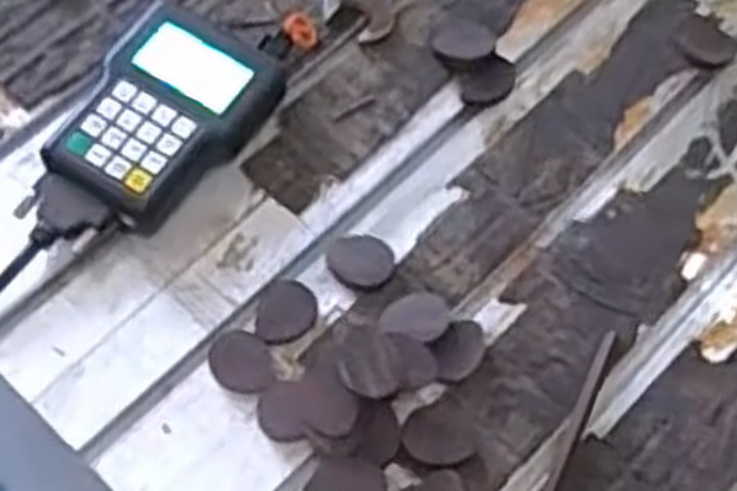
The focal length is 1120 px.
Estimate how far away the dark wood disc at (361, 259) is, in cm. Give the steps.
Edge pixels: (325, 262), (396, 262)
Physical size ≈ 4.5 cm
Apparent size = 396 − 325 = 71 px
Distance from the camera = focal length × physical size ÷ apparent size = 1120 × 4.5 ÷ 71 = 71.0 cm
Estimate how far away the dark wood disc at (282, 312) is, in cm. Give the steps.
Edge pixels: (285, 278), (285, 344)
Physical size ≈ 4.1 cm
Apparent size = 344 − 278 = 66 px
Distance from the camera = focal length × physical size ÷ apparent size = 1120 × 4.1 ÷ 66 = 69.6 cm
